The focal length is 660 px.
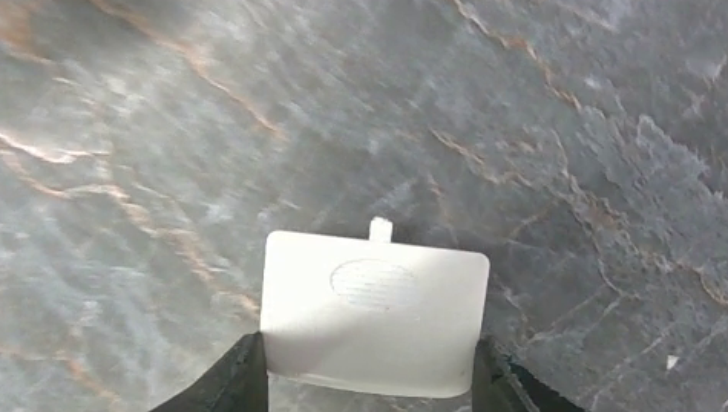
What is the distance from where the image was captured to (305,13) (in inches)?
6.20

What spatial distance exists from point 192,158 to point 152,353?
53 millimetres

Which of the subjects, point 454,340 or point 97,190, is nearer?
point 454,340

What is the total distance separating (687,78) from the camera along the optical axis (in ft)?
0.501

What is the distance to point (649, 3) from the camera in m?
0.151

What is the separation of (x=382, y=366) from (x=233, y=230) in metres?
0.051

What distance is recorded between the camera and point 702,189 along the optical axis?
15.6 centimetres

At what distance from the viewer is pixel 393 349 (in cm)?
14.4

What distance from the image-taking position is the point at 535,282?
0.162 meters

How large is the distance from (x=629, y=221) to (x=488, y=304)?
39mm

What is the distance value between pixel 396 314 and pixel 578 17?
0.258 ft

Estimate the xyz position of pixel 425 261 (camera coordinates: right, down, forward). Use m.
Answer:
(0.013, 0.012, 0.141)

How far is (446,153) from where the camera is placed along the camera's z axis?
0.159m

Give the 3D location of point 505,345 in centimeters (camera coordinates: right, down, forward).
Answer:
(3.6, 3.6, 16.5)

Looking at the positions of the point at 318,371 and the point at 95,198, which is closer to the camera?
the point at 318,371

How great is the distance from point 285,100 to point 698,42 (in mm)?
95

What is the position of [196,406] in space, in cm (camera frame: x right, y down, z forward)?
(-2.5, 3.1, 9.9)

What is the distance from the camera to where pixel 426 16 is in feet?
0.510

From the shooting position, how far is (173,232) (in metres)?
0.167

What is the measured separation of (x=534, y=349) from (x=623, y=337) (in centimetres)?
2.2
